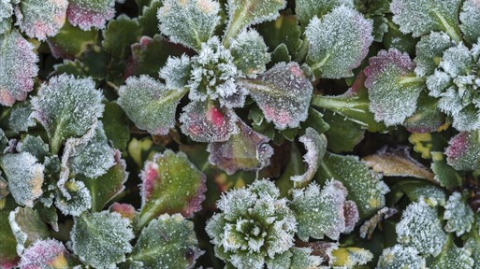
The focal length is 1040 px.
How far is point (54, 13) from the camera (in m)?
0.322
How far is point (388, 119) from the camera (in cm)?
31.7
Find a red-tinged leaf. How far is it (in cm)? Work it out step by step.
Pixel: (170, 187)
Opposite edges: (138, 224), (192, 163)
Apparent size = sqrt((192 - 138)^2 + (224 - 163)^2) = 81 px
Physical size: about 2.6 cm
Distance from the camera = focal length * physical size / apparent size = 1040 * 2.6 / 81 = 33.4 cm
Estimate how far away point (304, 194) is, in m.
0.316
